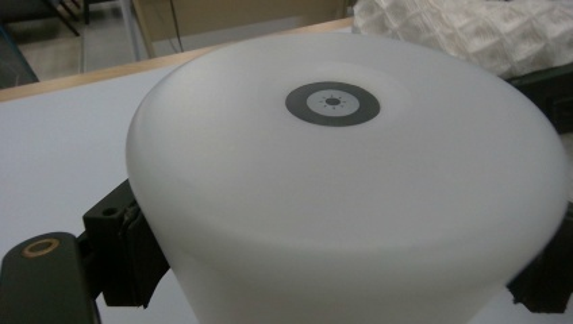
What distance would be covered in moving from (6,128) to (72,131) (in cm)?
6.6

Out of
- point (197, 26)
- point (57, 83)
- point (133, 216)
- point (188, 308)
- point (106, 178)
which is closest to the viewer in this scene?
point (133, 216)

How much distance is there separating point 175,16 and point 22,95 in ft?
4.056

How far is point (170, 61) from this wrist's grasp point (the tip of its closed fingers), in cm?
38.6

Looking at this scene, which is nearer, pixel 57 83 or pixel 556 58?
pixel 556 58

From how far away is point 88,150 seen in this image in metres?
0.247

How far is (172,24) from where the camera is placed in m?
1.430

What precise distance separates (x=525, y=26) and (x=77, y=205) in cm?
26.3

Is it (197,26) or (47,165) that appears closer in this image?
(47,165)

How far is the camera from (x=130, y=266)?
74 millimetres

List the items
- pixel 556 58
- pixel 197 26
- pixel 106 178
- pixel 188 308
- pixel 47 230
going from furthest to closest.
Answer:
1. pixel 197 26
2. pixel 106 178
3. pixel 47 230
4. pixel 188 308
5. pixel 556 58

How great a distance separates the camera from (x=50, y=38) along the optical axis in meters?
2.542

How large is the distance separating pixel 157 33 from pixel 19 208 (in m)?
1.481

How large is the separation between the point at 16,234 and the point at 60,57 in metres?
2.703

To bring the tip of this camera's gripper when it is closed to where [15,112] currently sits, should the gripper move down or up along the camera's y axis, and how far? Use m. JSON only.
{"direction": "up", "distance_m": 0.052}

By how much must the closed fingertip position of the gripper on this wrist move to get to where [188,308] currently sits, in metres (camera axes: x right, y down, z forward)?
(-0.060, 0.072, 0.036)

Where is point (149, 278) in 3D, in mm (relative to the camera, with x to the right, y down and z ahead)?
(-38, 32, 80)

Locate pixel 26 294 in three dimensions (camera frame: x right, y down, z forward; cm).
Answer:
(-4.8, 2.5, 5.4)

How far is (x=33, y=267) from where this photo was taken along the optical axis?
0.061m

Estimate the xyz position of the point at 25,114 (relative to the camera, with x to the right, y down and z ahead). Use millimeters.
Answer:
(-265, -49, 294)

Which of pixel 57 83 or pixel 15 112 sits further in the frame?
pixel 57 83

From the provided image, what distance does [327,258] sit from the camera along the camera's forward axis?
4.6 cm

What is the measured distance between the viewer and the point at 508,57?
0.348ft

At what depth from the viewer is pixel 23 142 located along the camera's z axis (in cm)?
25.8

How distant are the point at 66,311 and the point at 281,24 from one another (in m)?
1.848

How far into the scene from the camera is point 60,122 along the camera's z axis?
0.281 m

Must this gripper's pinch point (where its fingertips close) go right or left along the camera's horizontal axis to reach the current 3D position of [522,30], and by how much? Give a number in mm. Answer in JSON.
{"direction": "right", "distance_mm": 75}
